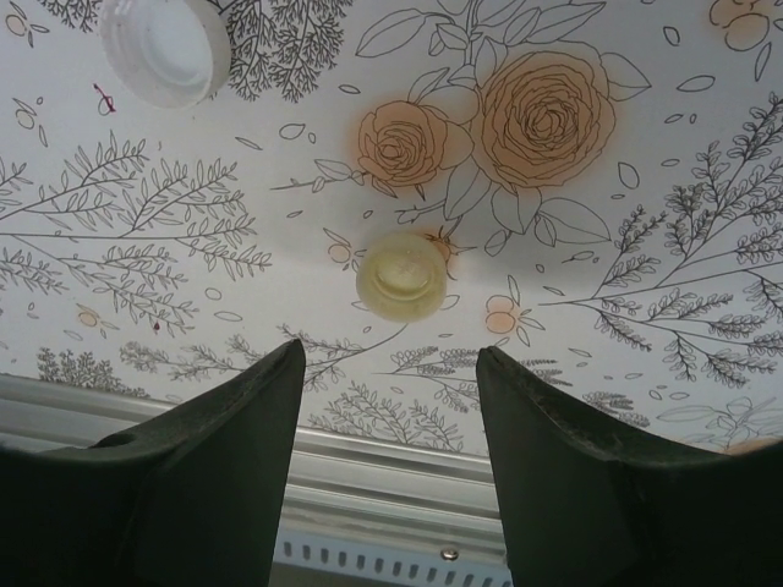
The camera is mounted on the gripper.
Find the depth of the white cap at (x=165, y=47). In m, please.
0.136
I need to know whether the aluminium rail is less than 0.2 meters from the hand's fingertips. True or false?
True
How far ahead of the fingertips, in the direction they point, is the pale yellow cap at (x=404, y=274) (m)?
0.032
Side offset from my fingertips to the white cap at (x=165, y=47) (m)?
left 0.064
